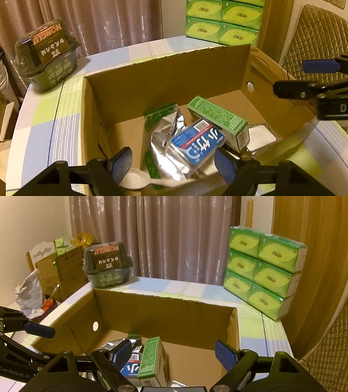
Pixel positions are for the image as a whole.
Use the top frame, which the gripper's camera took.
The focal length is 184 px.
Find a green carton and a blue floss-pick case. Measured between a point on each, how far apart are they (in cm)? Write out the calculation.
Green carton: at (217, 119), depth ≈ 28.0 cm
Blue floss-pick case: at (197, 143), depth ≈ 25.4 cm
Difference across the image ≈ 4.7 cm
Depth difference = 28.0 - 25.4 = 2.6 cm
Total distance = √(difference across the image² + depth difference²) = √(4.7² + 2.6²) = 5.4 cm
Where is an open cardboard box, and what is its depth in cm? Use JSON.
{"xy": [168, 77], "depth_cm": 33.6}
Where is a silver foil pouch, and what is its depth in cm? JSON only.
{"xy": [163, 143], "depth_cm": 27.6}
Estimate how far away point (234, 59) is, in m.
0.358
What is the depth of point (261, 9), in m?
0.467
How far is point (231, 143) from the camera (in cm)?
27.0
